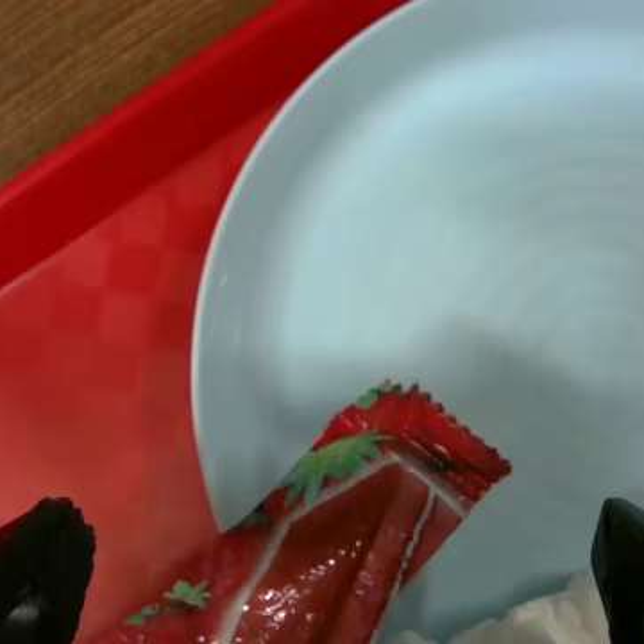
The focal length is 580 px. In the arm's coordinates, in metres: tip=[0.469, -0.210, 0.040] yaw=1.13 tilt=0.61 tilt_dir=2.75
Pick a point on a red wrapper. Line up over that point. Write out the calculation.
Red wrapper: pixel (292, 582)
Where the gripper would land: (337, 529)
Error right in the picture ~ -0.007 m
Error up in the picture ~ -0.008 m
Picture right, in the arm's axes = (cos(yaw), sin(yaw)) = (cos(1.13), sin(1.13)) = (0.427, 0.904)
Picture up, in the arm's axes = (-sin(yaw), cos(yaw)) = (-0.904, 0.427)
Move = error right * picture right + error up * picture up = -0.007 * (0.427, 0.904) + (-0.008) * (-0.904, 0.427) = (0.004, -0.010) m
Goal = tip + move = (0.469, -0.210) + (0.004, -0.010) = (0.473, -0.220) m
Distance to move = sqrt(0.004**2 + (-0.010)**2) = 0.011 m
Lined up before moving (within 0.02 m)? 0.011 < 0.02, so yes
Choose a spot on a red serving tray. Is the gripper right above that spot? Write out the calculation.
Red serving tray: pixel (9, 399)
Where the gripper would land: (337, 529)
Error right in the picture ~ -0.081 m
Error up in the picture ~ 0.022 m
Picture right, in the arm's axes = (cos(yaw), sin(yaw)) = (cos(1.13), sin(1.13)) = (0.427, 0.904)
Picture up, in the arm's axes = (-sin(yaw), cos(yaw)) = (-0.904, 0.427)
Move = error right * picture right + error up * picture up = -0.081 * (0.427, 0.904) + 0.022 * (-0.904, 0.427) = (-0.054, -0.064) m
Goal = tip + move = (0.469, -0.210) + (-0.054, -0.064) = (0.415, -0.274) m
Distance to move = sqrt((-0.054)**2 + (-0.064)**2) = 0.084 m
Lined up (within 0.02 m)? 0.084 >= 0.02, so no
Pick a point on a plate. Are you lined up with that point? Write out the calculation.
Plate: pixel (566, 222)
Where the gripper would land: (337, 529)
Error right in the picture ~ 0.055 m
Error up in the picture ~ 0.067 m
Picture right, in the arm's axes = (cos(yaw), sin(yaw)) = (cos(1.13), sin(1.13)) = (0.427, 0.904)
Picture up, in the arm's axes = (-sin(yaw), cos(yaw)) = (-0.904, 0.427)
Move = error right * picture right + error up * picture up = 0.055 * (0.427, 0.904) + 0.067 * (-0.904, 0.427) = (-0.037, 0.078) m
Goal = tip + move = (0.469, -0.210) + (-0.037, 0.078) = (0.432, -0.132) m
Distance to move = sqrt((-0.037)**2 + 0.078**2) = 0.086 m
Lined up (within 0.02 m)? 0.086 >= 0.02, so no
